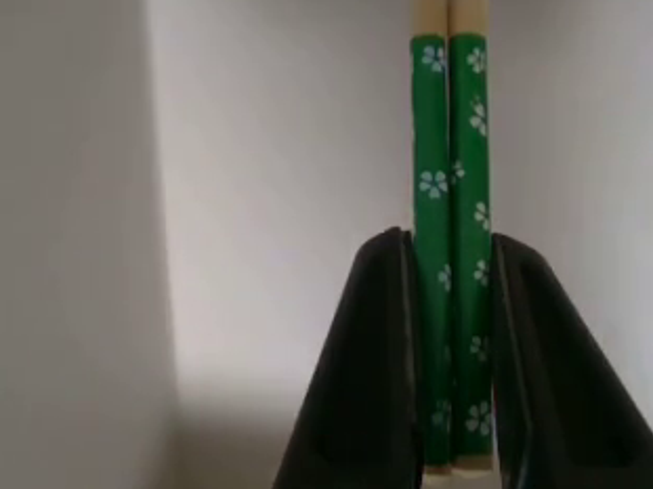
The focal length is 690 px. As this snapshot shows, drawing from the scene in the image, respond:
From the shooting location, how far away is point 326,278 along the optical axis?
258 mm

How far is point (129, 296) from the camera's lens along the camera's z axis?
0.789 feet

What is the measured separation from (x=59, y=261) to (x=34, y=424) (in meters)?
0.046

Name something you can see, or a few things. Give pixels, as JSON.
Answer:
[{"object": "chopsticks", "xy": [452, 108]}]

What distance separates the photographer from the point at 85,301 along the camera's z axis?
0.711 ft

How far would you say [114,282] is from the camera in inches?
9.09

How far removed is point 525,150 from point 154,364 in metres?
0.154

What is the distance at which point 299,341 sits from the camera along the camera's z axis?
0.888 feet

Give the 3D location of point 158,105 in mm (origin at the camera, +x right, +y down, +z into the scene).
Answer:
(-56, -46, 240)

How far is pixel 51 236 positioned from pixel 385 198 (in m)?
0.105

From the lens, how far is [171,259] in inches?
10.43

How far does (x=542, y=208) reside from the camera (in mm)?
231

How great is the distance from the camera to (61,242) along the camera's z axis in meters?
0.202

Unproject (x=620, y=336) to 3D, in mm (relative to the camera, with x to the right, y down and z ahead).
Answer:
(106, 34, 239)

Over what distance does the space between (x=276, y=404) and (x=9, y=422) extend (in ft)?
0.379
